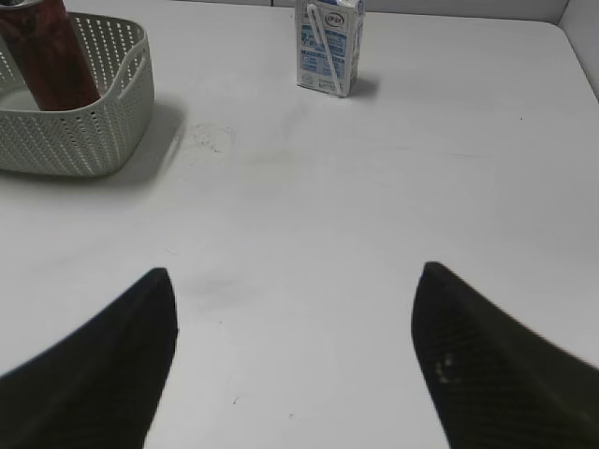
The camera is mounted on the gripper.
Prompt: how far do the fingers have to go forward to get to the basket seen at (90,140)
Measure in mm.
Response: 271 millimeters.

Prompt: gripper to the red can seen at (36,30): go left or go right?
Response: Left.

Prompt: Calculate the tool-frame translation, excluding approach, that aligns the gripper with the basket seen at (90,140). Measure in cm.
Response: Left 16.4 centimeters / down 3.3 centimeters.

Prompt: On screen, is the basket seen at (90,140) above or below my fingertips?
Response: Above.

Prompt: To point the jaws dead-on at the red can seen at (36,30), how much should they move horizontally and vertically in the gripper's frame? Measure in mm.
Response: Left 195 millimeters / up 50 millimeters.

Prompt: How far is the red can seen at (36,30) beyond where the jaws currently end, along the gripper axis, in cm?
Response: 28.5 centimeters.

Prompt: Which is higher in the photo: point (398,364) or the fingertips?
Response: The fingertips.

